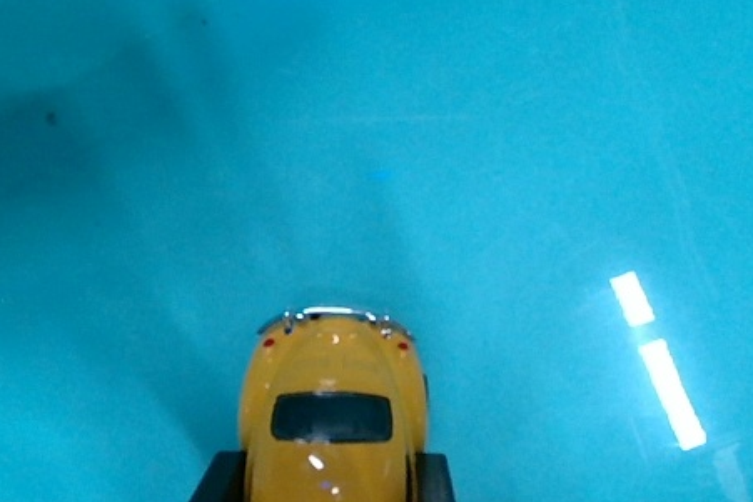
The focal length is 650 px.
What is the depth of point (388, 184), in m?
0.166
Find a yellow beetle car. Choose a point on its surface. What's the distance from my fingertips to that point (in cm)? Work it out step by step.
Where the fingertips would meet: at (333, 491), depth ≈ 16.4 cm
Yellow beetle car: at (333, 407), depth ≈ 14.4 cm
Ahead = object depth - fingertip depth = 14.4 - 16.4 = -2.0 cm
Right of the fingertips ≈ 0.1 cm
Down from the fingertips ≈ -2.6 cm
Straight-line distance = √(ahead² + right² + down²) = √((-2.0)² + 0.1² + (-2.6)²) = 3.3 cm
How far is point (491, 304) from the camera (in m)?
0.170
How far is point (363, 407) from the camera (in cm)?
14.5
